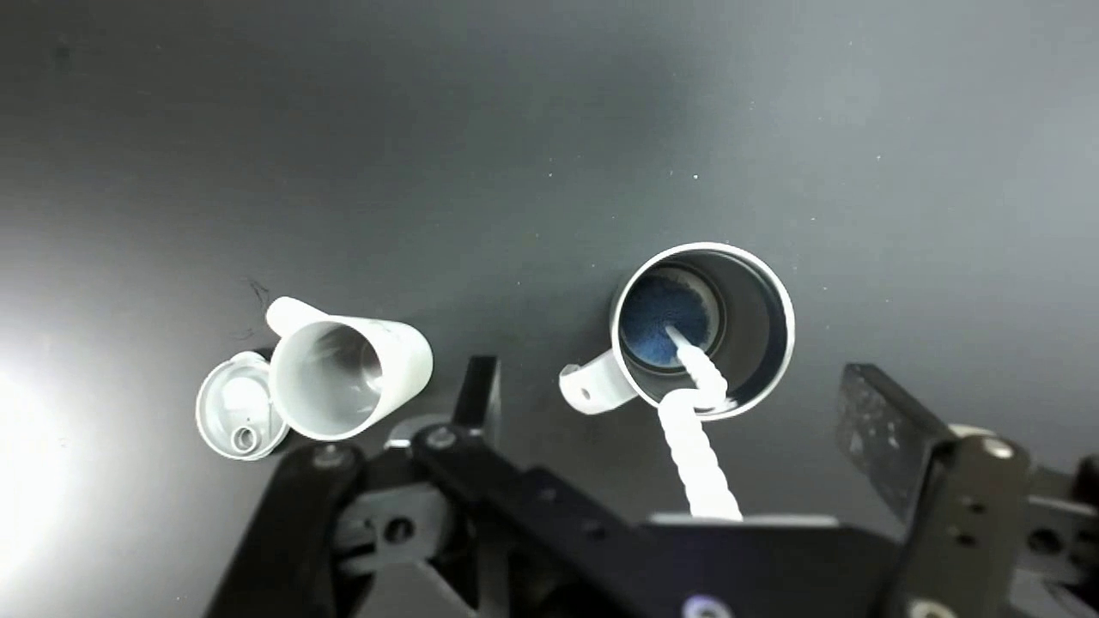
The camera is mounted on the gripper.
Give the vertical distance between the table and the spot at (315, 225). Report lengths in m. 0.000 m
